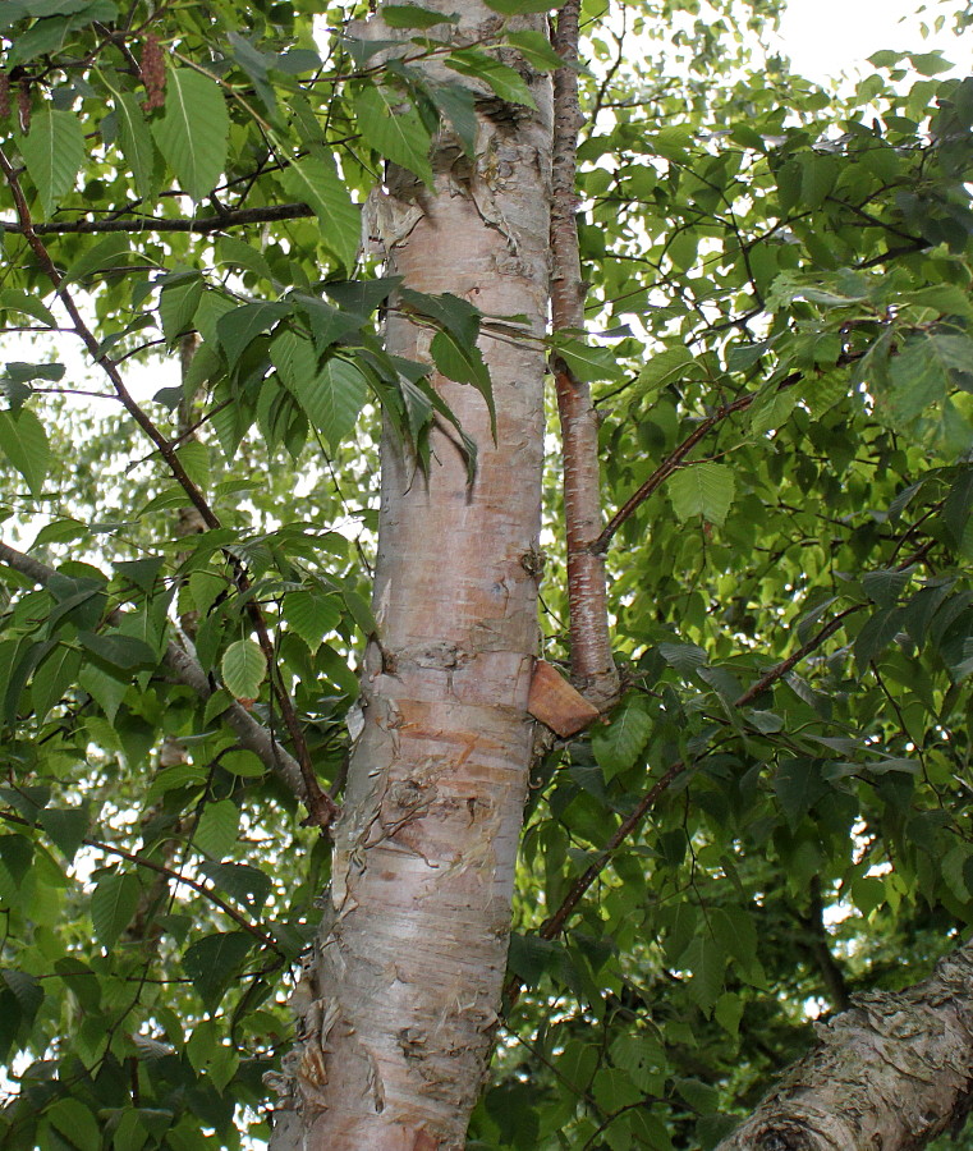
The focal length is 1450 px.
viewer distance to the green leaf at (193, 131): 69.4 cm.
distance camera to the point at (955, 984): 89.2 cm.
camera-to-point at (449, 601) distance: 82.2 cm.
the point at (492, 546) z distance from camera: 83.6 cm.
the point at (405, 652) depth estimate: 81.6 cm.
